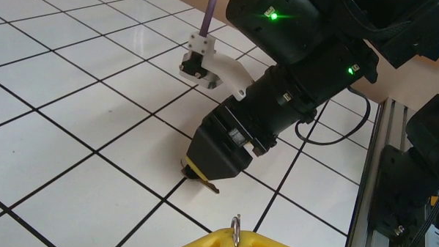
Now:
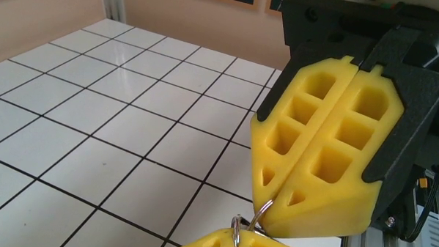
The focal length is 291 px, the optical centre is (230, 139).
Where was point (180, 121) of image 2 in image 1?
[196, 88]
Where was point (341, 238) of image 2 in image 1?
[346, 236]
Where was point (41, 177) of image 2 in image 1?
[40, 109]
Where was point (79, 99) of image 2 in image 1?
[94, 44]
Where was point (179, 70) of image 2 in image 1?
hidden
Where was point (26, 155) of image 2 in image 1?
[28, 85]
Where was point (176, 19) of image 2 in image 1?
out of view
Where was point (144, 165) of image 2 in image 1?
[151, 121]
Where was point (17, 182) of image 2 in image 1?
[13, 108]
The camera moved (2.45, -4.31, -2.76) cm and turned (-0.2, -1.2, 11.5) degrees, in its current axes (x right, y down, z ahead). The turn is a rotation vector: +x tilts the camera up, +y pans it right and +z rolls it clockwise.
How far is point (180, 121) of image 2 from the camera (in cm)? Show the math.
In image 1: (196, 88)
Lens distortion: small
Corrected for the turn = (196, 88) rotated by (0.2, 1.2, -11.5) degrees = (193, 94)
Parallax in y = 94 − 121 = -27 px
Pixels from centre = 94 − 139 = -45 px
Depth = (focal length × move down − pixels from centre × move ahead) ÷ parallax = (291 × (-4.31) − (-45) × (-2.76)) ÷ (-27) = (-1254.21 − 124.2) ÷ (-27) = -1378.41 ÷ (-27) = 51.1 cm
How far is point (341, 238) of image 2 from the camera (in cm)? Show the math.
In image 1: (346, 236)
Lens distortion: small
Corrected for the turn = (346, 236) rotated by (0.2, 1.2, -11.5) degrees = (370, 210)
Parallax in x = 370 − 341 = 29 px
Pixels from centre = 370 − 230 = 140 px
Depth = (focal length × move right − pixels from centre × move ahead) ÷ parallax = (291 × 2.45 − 140 × (-2.76)) ÷ 29 = (712.95 − (-386.4)) ÷ 29 = 1099.35 ÷ 29 = 37.9 cm
